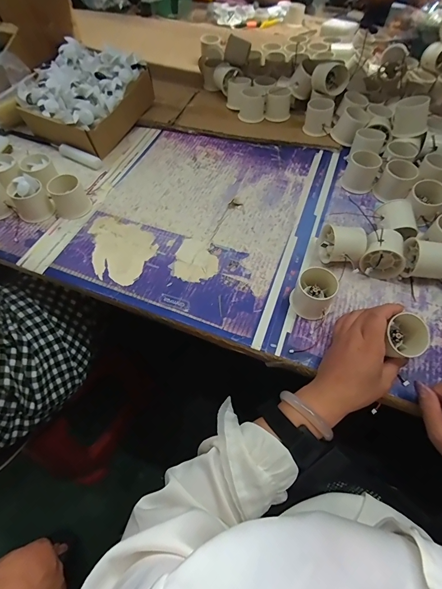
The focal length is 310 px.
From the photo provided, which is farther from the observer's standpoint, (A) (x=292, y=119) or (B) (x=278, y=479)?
(A) (x=292, y=119)

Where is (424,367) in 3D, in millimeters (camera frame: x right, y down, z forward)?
(254, 92, 391)

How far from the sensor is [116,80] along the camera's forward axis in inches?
23.84

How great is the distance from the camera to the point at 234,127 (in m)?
0.67

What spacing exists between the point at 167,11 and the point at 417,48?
770 millimetres

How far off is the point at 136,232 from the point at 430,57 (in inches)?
30.89

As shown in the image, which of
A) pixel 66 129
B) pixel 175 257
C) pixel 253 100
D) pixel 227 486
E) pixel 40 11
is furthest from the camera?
pixel 40 11

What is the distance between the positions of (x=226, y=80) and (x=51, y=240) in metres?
0.52

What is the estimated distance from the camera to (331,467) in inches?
15.91

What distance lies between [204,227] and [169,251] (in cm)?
7.6

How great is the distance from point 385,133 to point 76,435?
3.440ft

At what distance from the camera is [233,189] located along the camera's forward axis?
0.58 meters

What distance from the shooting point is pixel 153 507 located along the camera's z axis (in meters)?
0.30

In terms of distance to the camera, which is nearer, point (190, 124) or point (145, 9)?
point (190, 124)

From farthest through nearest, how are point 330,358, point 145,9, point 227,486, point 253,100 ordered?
point 145,9, point 253,100, point 330,358, point 227,486

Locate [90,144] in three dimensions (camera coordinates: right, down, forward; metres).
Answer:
(-0.243, -0.281, 0.586)

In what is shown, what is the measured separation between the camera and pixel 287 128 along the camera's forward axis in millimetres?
667

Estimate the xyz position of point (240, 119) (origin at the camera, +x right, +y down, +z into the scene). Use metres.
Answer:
(0.042, -0.386, 0.692)

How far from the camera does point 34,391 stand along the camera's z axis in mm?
497

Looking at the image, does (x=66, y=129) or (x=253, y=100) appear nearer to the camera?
(x=66, y=129)

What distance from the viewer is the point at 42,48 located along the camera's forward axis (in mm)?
813

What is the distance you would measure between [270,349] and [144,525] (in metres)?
0.23

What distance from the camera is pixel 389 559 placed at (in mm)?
227
